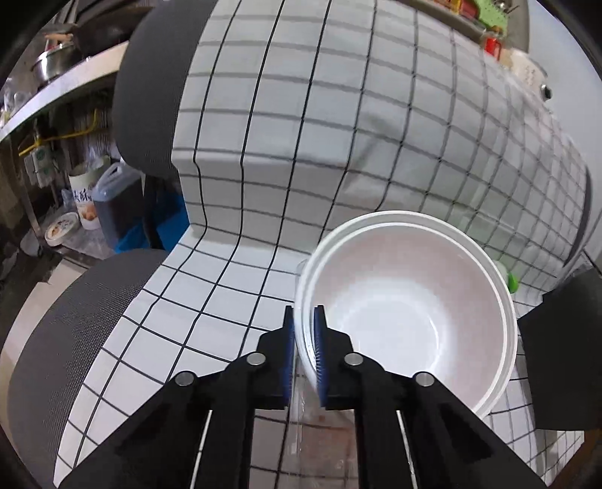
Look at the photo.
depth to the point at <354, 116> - 0.174 m
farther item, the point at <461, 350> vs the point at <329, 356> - The point at <461, 350>
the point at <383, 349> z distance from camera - 0.159 m
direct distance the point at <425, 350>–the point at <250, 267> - 0.195 m
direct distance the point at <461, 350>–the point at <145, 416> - 0.187 m
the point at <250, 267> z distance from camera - 0.254 m
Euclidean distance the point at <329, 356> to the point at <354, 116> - 0.189 m
